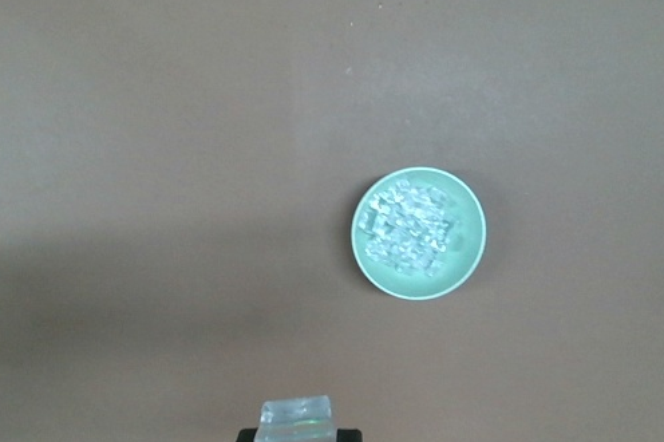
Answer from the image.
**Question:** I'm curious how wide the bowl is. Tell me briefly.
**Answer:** The bowl: about 5in.

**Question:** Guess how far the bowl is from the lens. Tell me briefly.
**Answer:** It's 22in away.

